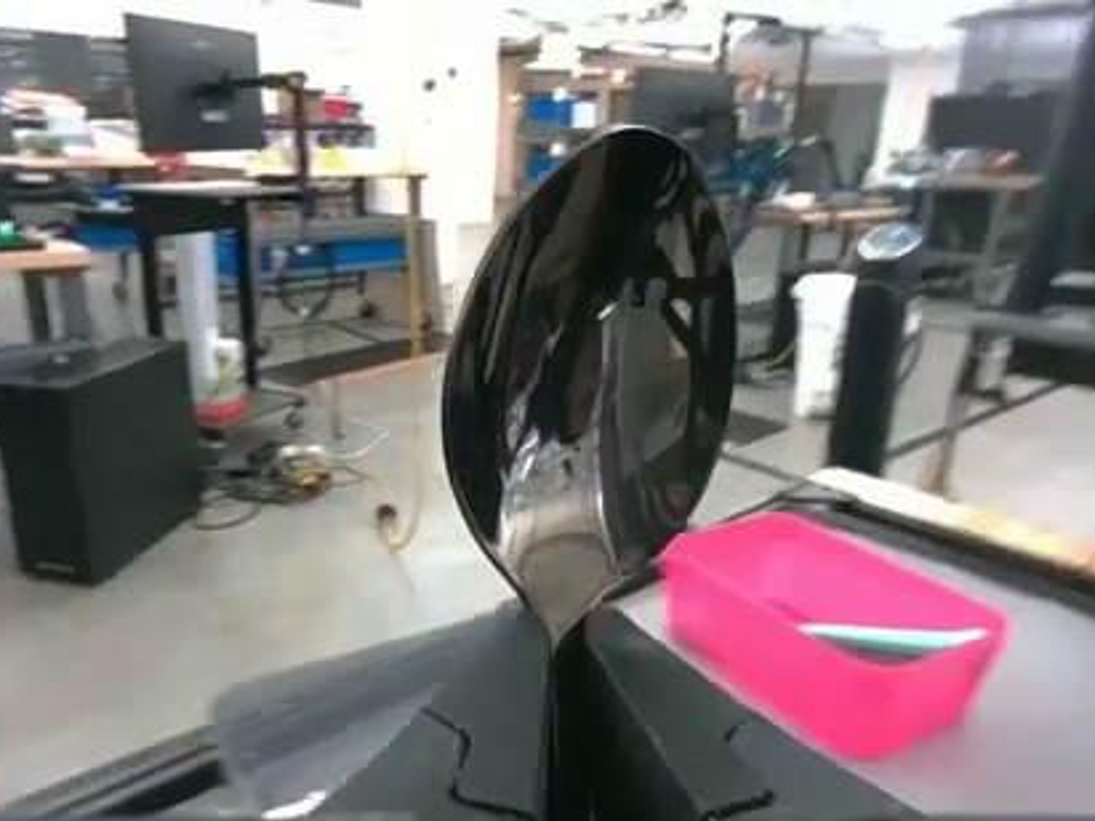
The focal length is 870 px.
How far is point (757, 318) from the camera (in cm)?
474.3
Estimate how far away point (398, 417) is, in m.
3.835
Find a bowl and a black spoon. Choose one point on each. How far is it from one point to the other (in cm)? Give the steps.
Bowl: pixel (835, 654), depth ≈ 47.1 cm
Black spoon: pixel (587, 347), depth ≈ 10.1 cm
Offset across the image ≈ 21.1 cm
Depth offset = 47.1 - 10.1 = 37.0 cm
Total distance = √(offset across the image² + depth offset²) = √(21.1² + 37.0²) = 42.6 cm
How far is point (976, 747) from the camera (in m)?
0.491
